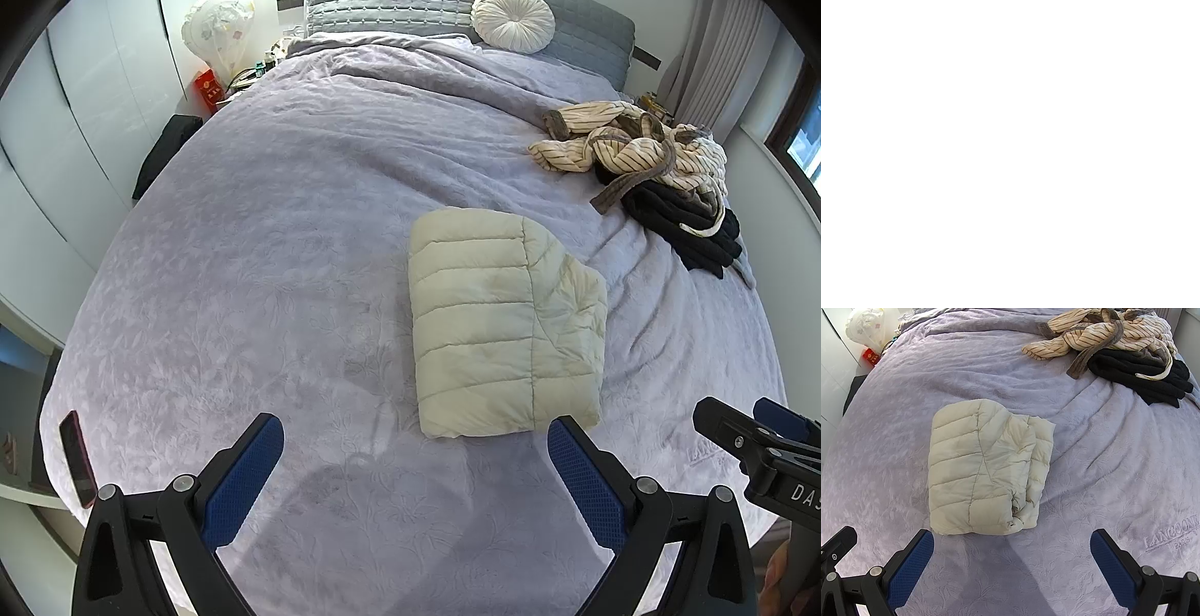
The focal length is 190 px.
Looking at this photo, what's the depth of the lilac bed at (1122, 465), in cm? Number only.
37.6
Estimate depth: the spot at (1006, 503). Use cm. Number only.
26.3
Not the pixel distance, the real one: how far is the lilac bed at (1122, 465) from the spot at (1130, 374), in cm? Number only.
32.2
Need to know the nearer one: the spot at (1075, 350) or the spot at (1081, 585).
spot at (1081, 585)
